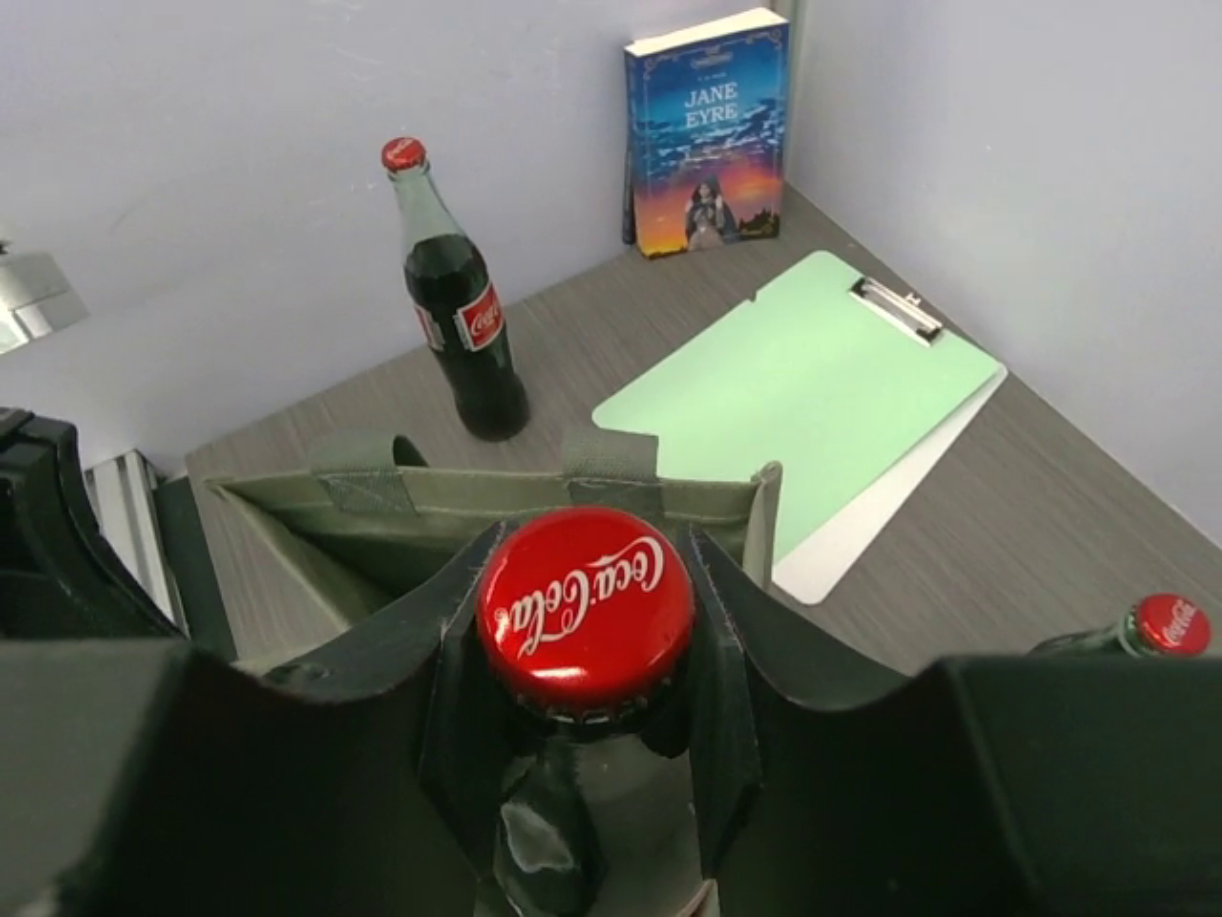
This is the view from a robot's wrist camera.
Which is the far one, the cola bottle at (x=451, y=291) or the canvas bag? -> the cola bottle
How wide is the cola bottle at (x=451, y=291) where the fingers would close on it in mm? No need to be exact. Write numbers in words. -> fifty-seven millimetres
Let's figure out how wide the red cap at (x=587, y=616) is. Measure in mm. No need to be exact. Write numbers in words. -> twenty-eight millimetres
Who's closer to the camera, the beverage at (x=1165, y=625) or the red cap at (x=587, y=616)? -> the red cap
